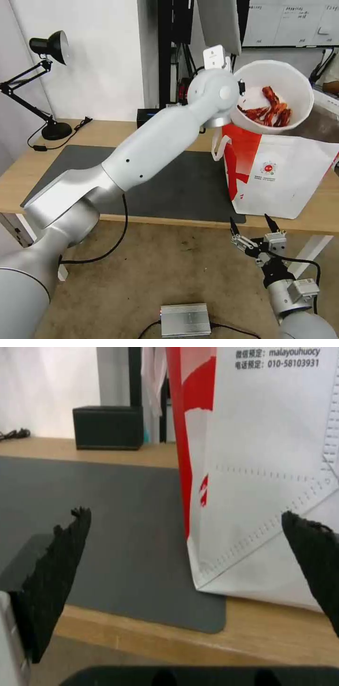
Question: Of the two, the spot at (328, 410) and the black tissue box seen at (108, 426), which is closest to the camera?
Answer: The spot at (328, 410)

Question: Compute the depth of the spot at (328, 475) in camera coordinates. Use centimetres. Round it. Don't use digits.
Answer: Eighteen centimetres

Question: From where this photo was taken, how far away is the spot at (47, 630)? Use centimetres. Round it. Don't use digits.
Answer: Eight centimetres

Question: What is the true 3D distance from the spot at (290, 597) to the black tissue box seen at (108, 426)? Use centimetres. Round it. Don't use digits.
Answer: Sixty-four centimetres

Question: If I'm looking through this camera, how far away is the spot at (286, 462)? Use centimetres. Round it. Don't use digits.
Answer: Eighteen centimetres

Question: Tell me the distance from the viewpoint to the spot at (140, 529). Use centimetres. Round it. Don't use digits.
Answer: Thirty-four centimetres

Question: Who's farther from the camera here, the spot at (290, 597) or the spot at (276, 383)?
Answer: The spot at (290, 597)

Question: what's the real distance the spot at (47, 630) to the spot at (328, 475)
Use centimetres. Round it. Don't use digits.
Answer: Twenty centimetres

